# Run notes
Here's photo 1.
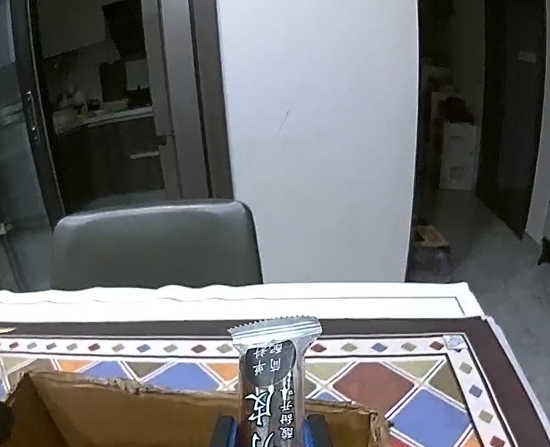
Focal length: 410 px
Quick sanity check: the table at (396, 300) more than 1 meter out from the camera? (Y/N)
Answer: N
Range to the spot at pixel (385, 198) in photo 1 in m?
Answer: about 1.33 meters
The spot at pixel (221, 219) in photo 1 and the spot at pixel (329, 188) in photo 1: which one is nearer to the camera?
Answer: the spot at pixel (221, 219) in photo 1
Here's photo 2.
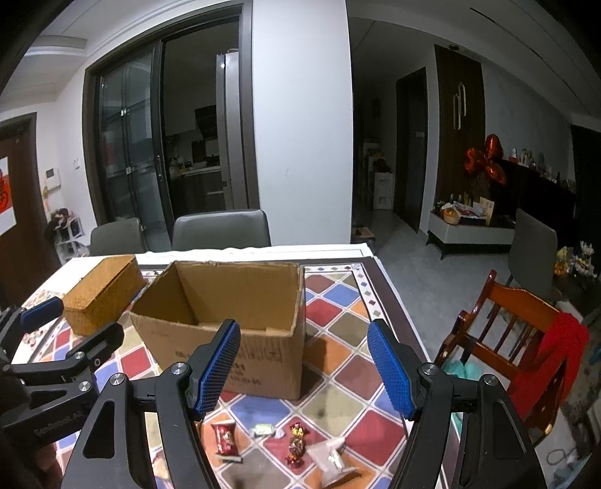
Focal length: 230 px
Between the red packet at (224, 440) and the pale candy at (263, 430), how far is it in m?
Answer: about 0.06 meters
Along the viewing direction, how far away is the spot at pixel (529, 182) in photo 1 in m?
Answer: about 2.33 meters
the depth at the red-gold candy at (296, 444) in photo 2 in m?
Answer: about 0.22 meters
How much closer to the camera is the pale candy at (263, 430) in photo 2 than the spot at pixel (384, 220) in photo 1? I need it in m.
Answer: 1.11 meters
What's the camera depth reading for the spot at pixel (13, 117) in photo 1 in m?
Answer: about 1.38 meters
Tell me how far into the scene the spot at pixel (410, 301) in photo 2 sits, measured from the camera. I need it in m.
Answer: about 1.57 meters
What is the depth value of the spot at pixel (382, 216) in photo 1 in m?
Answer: about 1.35 meters
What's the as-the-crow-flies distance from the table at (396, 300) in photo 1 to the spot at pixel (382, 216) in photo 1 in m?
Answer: about 0.83 meters
